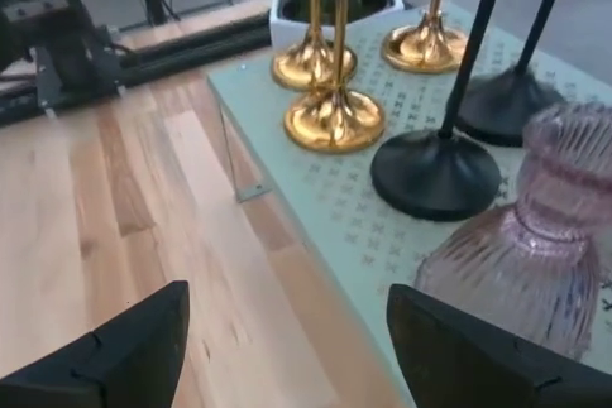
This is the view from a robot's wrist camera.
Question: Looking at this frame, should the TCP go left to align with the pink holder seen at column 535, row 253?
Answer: no

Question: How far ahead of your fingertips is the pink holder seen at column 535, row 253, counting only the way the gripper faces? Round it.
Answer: About 0.03 m along the axis.

